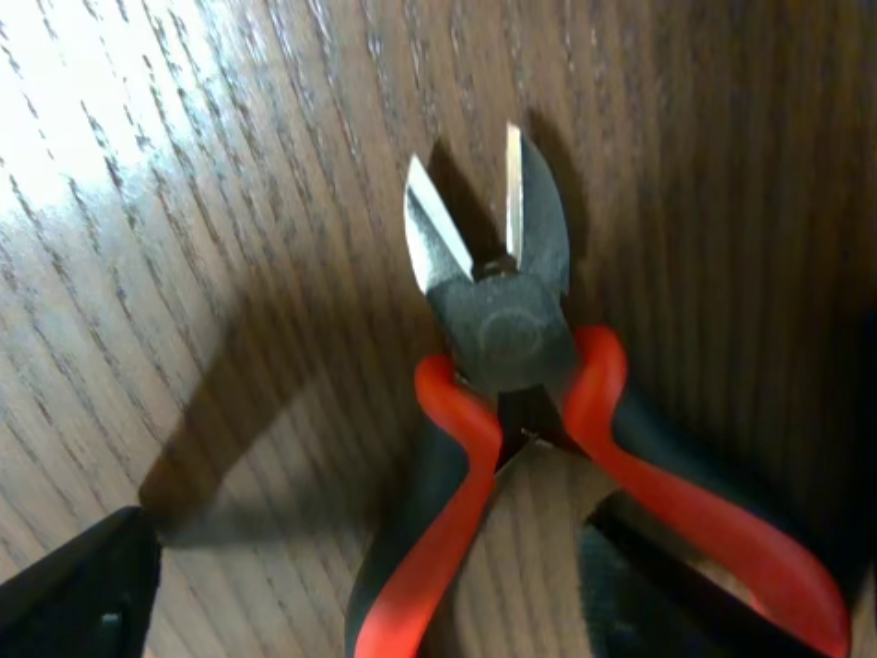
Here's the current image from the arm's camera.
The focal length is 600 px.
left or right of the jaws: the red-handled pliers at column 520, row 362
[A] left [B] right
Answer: B
